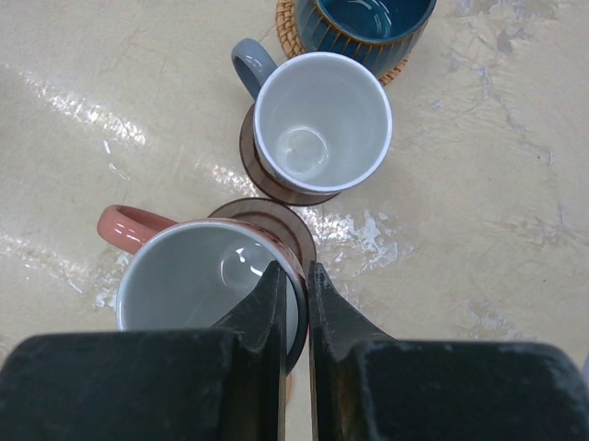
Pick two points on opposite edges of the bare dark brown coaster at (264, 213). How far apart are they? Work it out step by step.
True size ≈ 7.1 cm
Opposite edges: (231, 202), (316, 252)
Size in pixels = √((316 − 231)² + (252 − 202)²) = 99 px
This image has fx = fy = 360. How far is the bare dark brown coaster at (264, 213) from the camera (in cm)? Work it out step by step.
Depth = focal length × true size ÷ size in pixels = 360 × 7.1 ÷ 99 = 25.8 cm
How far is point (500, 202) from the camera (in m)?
0.295
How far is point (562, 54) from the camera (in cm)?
30.2
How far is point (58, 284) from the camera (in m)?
0.246
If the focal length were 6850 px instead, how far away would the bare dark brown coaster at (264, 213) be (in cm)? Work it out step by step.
Depth = focal length × true size ÷ size in pixels = 6850 × 7.1 ÷ 99 = 491.3 cm
